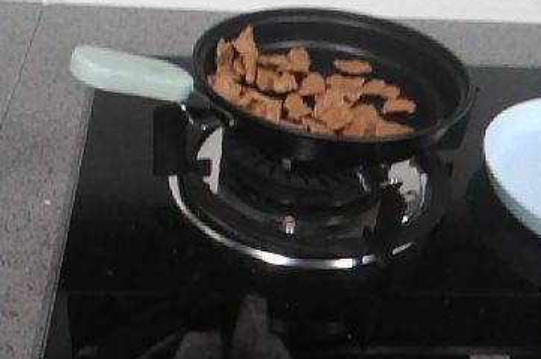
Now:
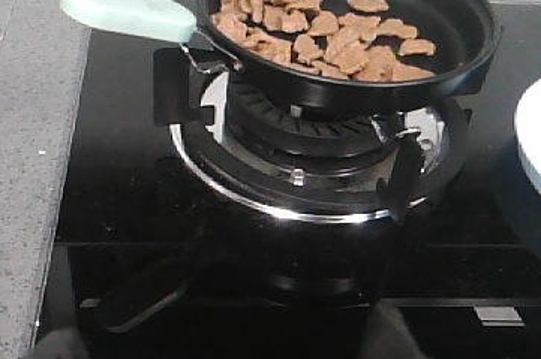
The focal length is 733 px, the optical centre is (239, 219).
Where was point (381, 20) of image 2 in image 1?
[365, 81]
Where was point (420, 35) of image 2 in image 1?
[401, 94]
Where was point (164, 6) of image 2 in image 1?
[164, 69]
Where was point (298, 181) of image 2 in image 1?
[290, 229]
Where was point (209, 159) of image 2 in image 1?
[205, 208]
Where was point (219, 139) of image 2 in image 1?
[215, 190]
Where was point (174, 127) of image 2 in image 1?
[172, 179]
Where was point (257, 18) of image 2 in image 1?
[249, 79]
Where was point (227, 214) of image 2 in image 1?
[222, 260]
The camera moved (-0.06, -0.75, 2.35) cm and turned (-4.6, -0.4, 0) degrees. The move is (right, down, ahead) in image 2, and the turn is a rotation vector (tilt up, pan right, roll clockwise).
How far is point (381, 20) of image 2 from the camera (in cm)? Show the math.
Same point in image 1: (365, 81)
Lens distortion: small
Corrected for the turn = (365, 81) rotated by (4.6, 0.4, 0) degrees = (373, 19)
Parallax in x = 373 − 381 = -8 px, too small to triangulate
Depth by eye ≈ 44.3 cm
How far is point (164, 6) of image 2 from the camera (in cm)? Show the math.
Same point in image 1: (164, 69)
Lens distortion: small
Corrected for the turn = (164, 69) rotated by (4.6, 0.4, 0) degrees = (168, 7)
Parallax in x = 168 − 164 = 4 px, too small to triangulate
Depth by eye ≈ 34.3 cm
